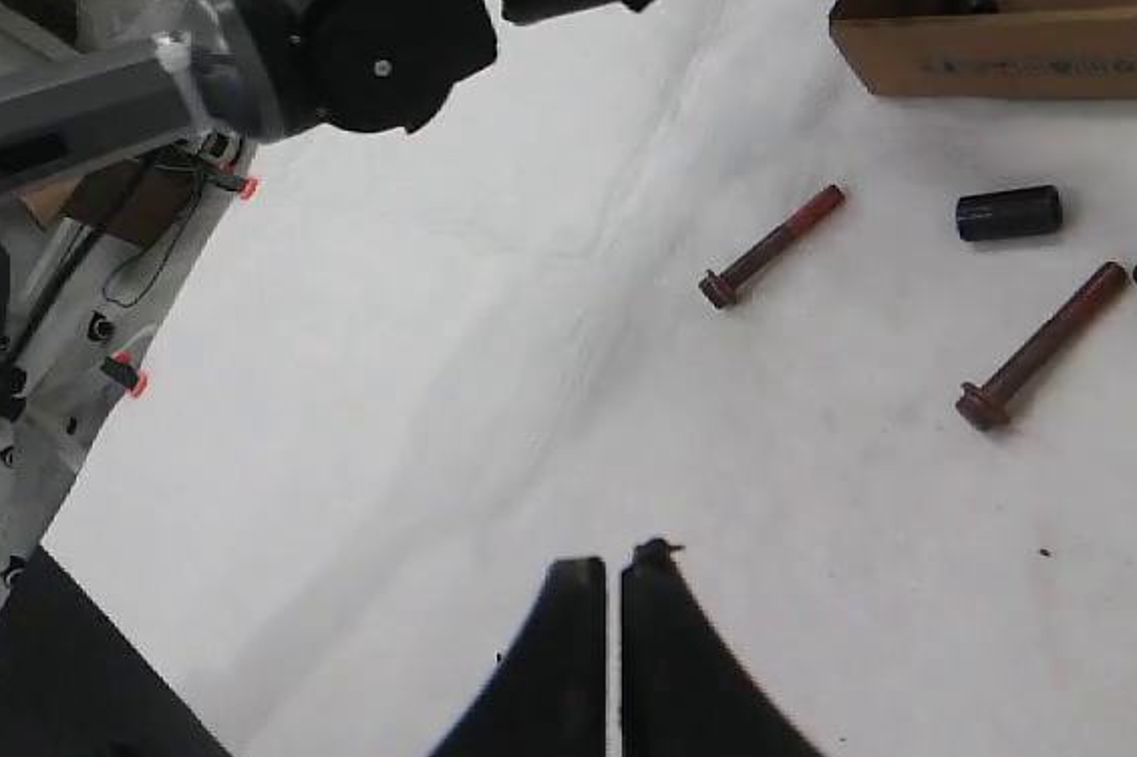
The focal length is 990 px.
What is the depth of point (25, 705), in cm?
67.4
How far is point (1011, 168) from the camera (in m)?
0.40
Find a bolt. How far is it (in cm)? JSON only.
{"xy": [981, 407], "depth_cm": 35.4}
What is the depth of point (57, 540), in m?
0.74
